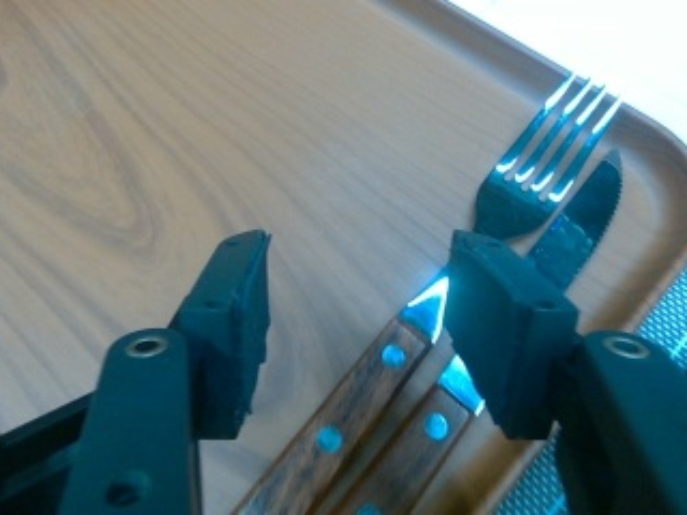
Is the spot at pixel (563,329) more in the foreground than the fork seen at (539,162)? (yes/no)

yes

how far away is the knife seen at (572,243) from the camera in this shot
Use cm. Roughly is fine.

15 cm

From the camera, how far is the spot at pixel (535,230), in cm? Roughly is fine.

15 cm

Check the photo: how much farther is the spot at pixel (421,378) than the spot at pixel (529,273), in cm? Roughly is fine.

4 cm

Distance, the fork seen at (539,162) to the knife seen at (572,243), in cm? Roughly is fine.

3 cm

